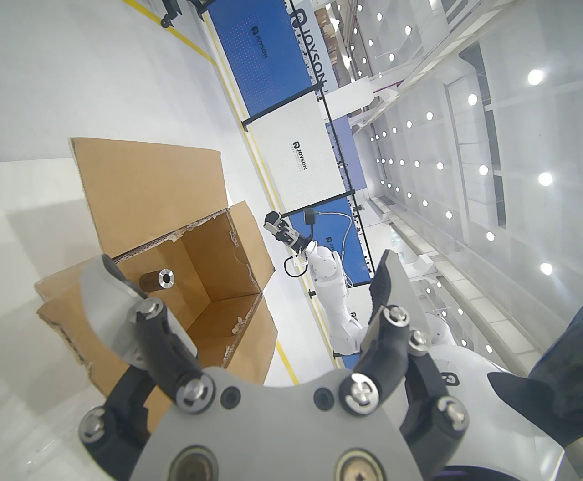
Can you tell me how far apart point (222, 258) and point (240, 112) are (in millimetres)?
3037

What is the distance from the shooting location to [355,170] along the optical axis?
5765 millimetres

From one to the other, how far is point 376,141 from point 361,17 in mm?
3364

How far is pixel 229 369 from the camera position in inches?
13.88

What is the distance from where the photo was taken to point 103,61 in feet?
3.742

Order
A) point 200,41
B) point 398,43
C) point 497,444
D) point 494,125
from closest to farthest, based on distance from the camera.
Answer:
point 497,444 → point 200,41 → point 494,125 → point 398,43

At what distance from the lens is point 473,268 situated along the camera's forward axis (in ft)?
18.135

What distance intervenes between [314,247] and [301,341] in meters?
2.537

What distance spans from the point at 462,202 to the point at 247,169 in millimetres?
5905

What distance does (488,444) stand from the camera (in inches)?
11.52

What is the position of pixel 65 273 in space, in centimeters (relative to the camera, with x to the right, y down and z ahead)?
(-28.9, 4.0, 27.9)

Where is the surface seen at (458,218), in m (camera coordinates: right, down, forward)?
(4.950, -0.705, 5.794)

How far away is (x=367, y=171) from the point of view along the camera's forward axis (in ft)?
24.850

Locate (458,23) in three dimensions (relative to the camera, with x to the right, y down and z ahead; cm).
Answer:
(364.4, -447.9, 384.3)

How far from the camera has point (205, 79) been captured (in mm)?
2332

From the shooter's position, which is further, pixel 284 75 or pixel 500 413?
pixel 284 75

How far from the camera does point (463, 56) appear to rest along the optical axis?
4.335 meters

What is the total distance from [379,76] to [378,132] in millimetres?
2234

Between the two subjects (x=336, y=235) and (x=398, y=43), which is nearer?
(x=336, y=235)

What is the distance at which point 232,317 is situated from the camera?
0.476 meters

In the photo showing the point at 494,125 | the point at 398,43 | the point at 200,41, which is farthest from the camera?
the point at 398,43

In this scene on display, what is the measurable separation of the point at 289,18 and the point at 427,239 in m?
6.892

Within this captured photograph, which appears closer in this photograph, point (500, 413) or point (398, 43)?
point (500, 413)
